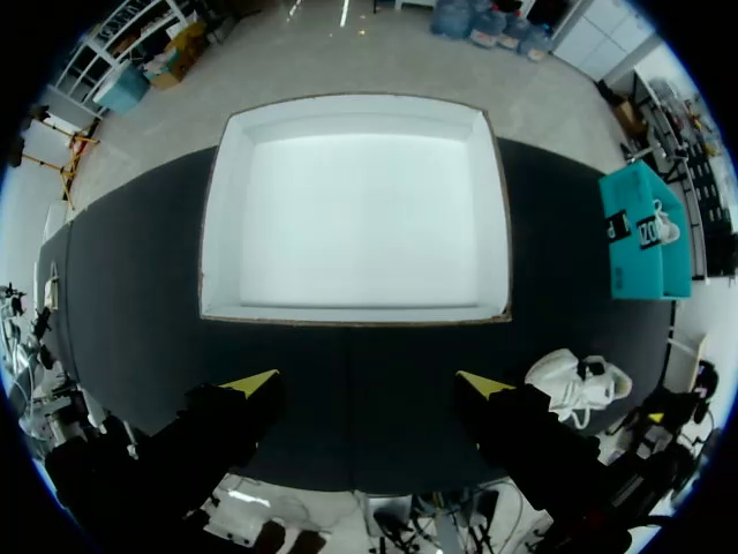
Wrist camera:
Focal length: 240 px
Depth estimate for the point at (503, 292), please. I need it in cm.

26.1cm.

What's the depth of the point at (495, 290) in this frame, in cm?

28.5cm.

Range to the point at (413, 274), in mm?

348mm.

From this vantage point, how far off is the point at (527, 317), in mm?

350mm.

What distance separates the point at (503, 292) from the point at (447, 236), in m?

0.127m.

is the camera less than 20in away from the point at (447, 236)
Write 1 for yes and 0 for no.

1

